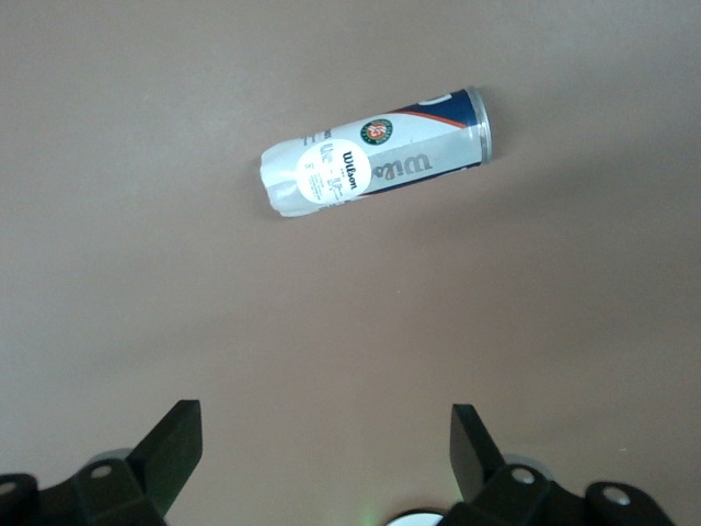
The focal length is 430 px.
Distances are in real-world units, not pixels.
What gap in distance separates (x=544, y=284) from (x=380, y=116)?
0.903 feet

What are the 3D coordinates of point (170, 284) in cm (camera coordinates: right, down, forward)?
(-22.4, 2.0, 51.6)

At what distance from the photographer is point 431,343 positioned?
0.528 m

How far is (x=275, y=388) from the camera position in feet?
1.834

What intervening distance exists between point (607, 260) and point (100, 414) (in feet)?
2.249

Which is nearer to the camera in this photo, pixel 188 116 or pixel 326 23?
pixel 326 23

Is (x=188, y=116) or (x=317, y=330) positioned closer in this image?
(x=188, y=116)

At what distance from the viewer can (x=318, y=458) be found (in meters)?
0.595

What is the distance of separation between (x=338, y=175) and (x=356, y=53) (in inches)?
5.31

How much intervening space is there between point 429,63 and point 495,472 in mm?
410

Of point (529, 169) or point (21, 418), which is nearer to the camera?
point (529, 169)

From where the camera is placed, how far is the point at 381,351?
0.535 metres

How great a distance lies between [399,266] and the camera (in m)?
0.497

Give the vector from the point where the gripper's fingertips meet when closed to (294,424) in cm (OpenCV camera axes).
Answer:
(-7.1, 15.2, 41.3)

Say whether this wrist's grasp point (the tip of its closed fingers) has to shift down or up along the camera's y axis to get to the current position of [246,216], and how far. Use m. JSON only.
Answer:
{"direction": "up", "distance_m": 0.121}

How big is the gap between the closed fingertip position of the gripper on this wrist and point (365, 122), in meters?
0.307

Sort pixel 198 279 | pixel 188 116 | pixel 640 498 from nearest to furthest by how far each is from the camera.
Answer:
pixel 640 498 < pixel 188 116 < pixel 198 279

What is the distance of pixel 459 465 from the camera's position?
5.48 inches

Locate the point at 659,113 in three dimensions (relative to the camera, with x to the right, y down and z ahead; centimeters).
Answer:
(31.4, -15.8, 43.1)

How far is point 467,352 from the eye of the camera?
53.0 centimetres

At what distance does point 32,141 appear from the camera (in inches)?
18.32

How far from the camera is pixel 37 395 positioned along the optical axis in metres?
0.577

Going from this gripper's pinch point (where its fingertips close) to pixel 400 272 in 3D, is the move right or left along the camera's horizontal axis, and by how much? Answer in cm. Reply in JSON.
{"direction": "right", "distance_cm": 6.5}

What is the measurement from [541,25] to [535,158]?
0.415 ft

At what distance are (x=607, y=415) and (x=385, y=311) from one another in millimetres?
329

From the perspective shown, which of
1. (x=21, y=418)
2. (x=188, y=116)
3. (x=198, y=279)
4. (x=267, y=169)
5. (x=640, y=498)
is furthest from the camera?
(x=21, y=418)

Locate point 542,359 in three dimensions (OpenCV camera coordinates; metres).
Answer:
(0.236, 0.116, 0.529)
